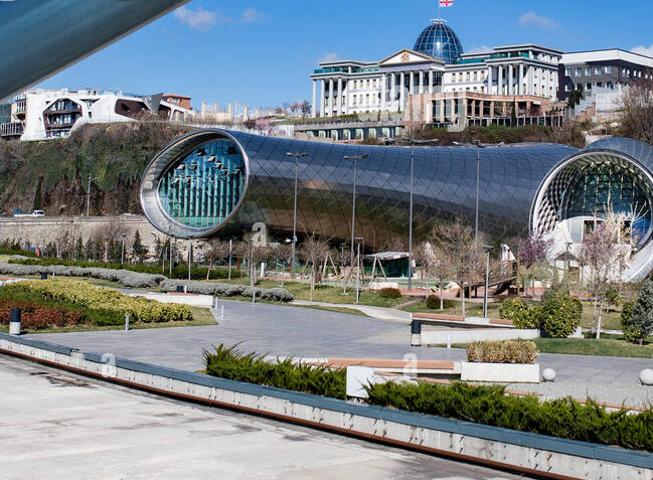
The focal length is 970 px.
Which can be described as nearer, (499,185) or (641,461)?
(641,461)

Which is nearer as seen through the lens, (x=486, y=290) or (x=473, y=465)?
(x=473, y=465)

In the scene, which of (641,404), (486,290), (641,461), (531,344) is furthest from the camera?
(486,290)

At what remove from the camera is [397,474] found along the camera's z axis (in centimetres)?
1113

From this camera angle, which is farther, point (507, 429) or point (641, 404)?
point (641, 404)

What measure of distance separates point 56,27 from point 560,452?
9448mm

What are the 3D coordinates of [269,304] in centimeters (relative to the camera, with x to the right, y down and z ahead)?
(-236, 266, 4144)

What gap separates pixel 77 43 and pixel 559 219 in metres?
60.4

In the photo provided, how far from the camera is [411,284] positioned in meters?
52.1

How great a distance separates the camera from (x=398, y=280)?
56384 millimetres

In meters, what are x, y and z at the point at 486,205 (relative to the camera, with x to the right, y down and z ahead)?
(10.47, -2.23, 62.79)

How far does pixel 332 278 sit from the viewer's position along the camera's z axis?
57090 mm

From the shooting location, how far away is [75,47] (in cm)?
272

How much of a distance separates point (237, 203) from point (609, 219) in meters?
30.4

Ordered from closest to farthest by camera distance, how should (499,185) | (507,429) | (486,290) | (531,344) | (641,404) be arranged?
(507,429) → (641,404) → (531,344) → (486,290) → (499,185)

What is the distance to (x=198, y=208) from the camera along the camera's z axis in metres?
69.7

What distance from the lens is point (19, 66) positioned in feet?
8.73

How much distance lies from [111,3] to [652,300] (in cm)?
2526

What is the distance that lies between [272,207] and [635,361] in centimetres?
4451

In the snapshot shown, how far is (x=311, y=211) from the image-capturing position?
6594 centimetres

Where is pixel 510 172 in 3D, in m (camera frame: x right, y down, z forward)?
(12.28, -4.48, 63.71)

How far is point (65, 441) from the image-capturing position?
13000 millimetres

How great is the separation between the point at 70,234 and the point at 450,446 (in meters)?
68.3
